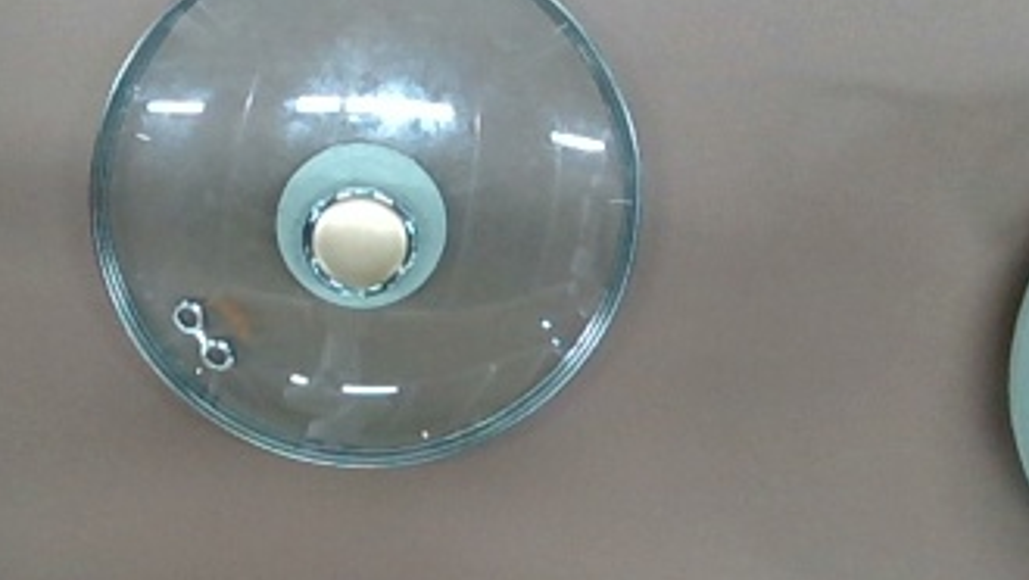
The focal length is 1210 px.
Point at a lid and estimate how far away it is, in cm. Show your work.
Position in the image: (369, 176)
Edges: (95, 194), (637, 194)
Size in the image = 637 − 95 = 542 px
True size ≈ 23.8 cm
Depth = focal length × true size / size in the image = 1210 × 23.8 / 542 = 53.1 cm
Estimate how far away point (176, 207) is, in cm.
53.5
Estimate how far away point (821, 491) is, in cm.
56.4
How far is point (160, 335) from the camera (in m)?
0.548
